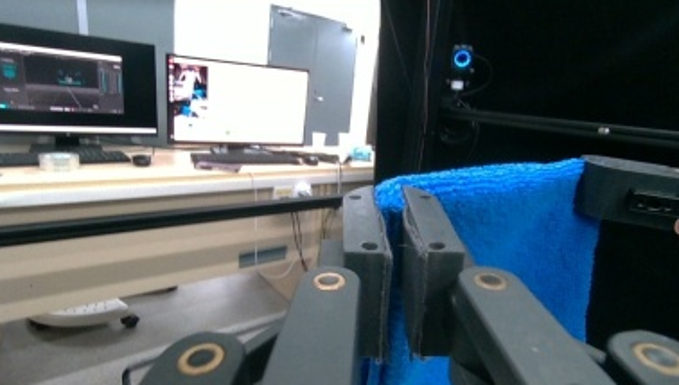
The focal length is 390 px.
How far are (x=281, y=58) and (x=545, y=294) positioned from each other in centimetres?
471.7

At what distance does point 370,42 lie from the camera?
5.14 metres

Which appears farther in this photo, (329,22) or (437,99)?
(329,22)

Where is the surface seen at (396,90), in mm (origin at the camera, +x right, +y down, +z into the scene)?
(207, -370, 1426)

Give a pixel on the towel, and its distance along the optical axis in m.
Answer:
(512, 234), 0.159 m

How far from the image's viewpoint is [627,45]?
101.9 cm

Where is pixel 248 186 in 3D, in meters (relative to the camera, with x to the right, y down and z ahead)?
(-0.334, -0.023, 1.450)

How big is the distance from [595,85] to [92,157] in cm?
162.4

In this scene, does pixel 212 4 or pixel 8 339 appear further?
pixel 212 4

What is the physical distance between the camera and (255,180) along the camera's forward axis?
1.47 meters

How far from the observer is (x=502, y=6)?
130.1 centimetres

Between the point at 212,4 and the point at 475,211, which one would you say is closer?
the point at 475,211

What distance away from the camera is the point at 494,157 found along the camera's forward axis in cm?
139.8

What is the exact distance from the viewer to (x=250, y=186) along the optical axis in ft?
4.78

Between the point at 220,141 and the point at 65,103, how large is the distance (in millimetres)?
563

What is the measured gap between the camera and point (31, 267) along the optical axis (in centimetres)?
115.6

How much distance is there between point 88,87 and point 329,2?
383.2cm

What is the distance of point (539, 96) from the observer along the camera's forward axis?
1.23m
